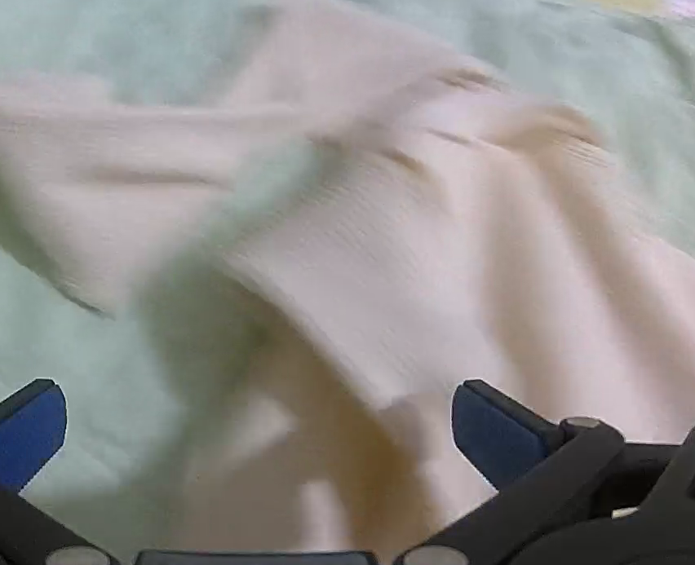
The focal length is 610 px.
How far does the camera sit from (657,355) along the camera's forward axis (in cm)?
25.0

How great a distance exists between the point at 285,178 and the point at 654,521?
22.3 centimetres

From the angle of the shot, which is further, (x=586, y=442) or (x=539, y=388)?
(x=539, y=388)

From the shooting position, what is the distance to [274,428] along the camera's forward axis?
7.91 inches

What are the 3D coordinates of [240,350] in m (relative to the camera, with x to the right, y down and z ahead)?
(-0.039, 0.025, 0.222)

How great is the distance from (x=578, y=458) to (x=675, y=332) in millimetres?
203

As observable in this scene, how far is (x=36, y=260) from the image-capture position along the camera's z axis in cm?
22.2

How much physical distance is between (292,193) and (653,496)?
0.690 ft

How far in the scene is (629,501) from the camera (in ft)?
0.291

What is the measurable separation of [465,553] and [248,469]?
13.7cm

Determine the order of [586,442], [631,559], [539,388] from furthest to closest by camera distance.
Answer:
[539,388]
[586,442]
[631,559]

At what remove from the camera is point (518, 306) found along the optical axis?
243mm

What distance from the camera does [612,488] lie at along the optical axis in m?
0.088

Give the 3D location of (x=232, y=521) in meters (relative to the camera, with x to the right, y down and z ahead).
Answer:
(-0.035, 0.077, 0.184)

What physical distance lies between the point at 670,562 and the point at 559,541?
0.015 meters

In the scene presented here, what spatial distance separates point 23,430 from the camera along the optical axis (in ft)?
0.363

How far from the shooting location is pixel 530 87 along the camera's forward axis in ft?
1.124

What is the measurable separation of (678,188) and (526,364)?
17.8 cm

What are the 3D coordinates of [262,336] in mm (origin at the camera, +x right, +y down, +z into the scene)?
(-31, 20, 225)

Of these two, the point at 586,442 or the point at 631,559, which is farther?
the point at 586,442

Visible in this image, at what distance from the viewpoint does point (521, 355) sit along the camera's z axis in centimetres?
23.3

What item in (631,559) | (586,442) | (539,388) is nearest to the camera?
(631,559)
